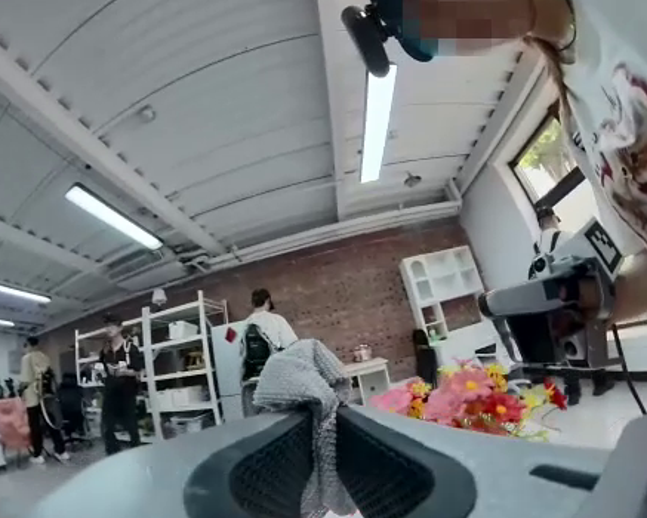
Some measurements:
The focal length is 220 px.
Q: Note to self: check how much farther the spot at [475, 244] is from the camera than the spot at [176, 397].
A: around 3.5 feet
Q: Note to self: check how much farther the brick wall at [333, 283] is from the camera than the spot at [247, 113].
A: around 4.9 feet
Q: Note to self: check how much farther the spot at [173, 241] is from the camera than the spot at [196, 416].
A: around 3.2 feet
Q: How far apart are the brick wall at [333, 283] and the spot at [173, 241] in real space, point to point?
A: around 8.3 feet
